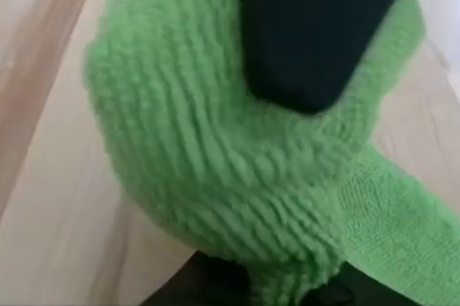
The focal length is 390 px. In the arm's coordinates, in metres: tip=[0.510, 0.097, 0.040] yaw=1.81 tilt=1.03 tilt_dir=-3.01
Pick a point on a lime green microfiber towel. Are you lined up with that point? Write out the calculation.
Lime green microfiber towel: at (264, 181)
Spot straight below the gripper: (249, 227)
Offset right in the picture ≈ -0.009 m, ignoring height (the point only appears right of the landing spot because of the viewpoint)
Offset up in the picture ≈ -0.014 m, ignoring height (the point only appears above the landing spot because of the viewpoint)
Picture right, in the arm's axes = (cos(yaw), sin(yaw)) = (cos(1.81), sin(1.81)) = (-0.237, 0.972)
Picture up, in the arm's axes = (-sin(yaw), cos(yaw)) = (-0.972, -0.237)
Move = offset right * picture right + offset up * picture up = -0.009 * (-0.237, 0.972) + (-0.014) * (-0.972, -0.237) = (0.016, -0.005) m
New position = tip + move = (0.510, 0.097) + (0.016, -0.005) = (0.526, 0.092) m
Length of the move = sqrt(0.016^2 + (-0.005)^2) = 0.017 m
Lined up (within 0.02 m)? 0.017 < 0.02, so yes
